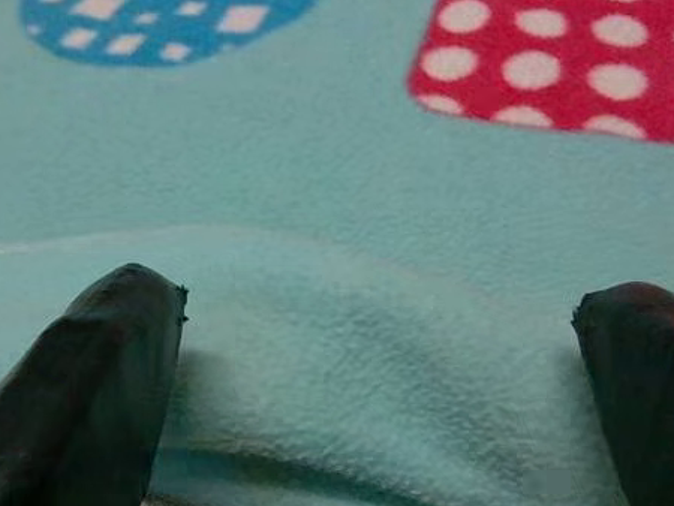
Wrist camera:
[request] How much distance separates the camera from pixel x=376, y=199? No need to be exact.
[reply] Close to 17 centimeters.
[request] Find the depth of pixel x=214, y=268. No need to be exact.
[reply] 13 centimeters.
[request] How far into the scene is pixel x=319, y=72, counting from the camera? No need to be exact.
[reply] Around 21 centimeters.
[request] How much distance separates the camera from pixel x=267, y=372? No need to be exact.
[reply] 11 centimeters, roughly.
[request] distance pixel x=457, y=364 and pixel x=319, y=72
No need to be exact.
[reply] Roughly 13 centimeters in a straight line.
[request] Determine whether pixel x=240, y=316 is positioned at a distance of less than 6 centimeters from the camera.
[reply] no
